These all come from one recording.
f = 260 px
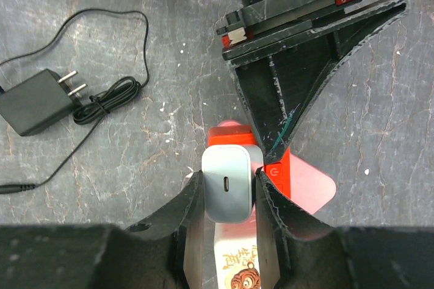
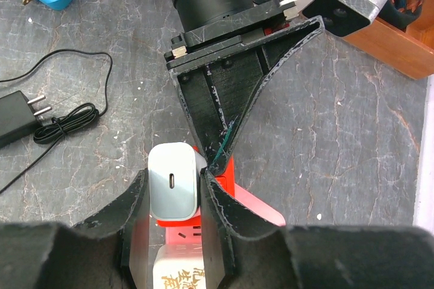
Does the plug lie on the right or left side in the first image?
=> left
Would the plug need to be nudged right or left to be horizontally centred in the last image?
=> right
